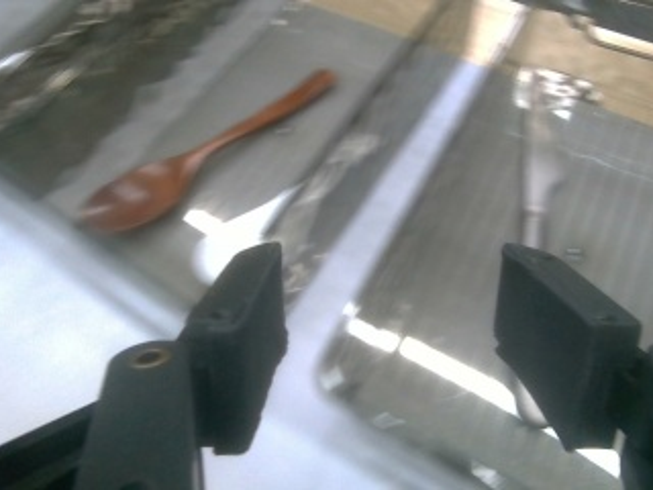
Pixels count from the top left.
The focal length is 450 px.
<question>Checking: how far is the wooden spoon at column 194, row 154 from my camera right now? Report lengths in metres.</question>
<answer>0.280 metres, roughly.</answer>
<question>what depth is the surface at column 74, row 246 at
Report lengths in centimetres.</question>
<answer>Maybe 28.3 centimetres.</answer>
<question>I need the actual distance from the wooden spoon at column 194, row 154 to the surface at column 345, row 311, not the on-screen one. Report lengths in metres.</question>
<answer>They're about 0.136 metres apart.</answer>
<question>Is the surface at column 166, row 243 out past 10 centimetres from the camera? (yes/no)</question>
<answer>yes</answer>
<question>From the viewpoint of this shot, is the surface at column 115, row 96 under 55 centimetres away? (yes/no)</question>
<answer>yes</answer>
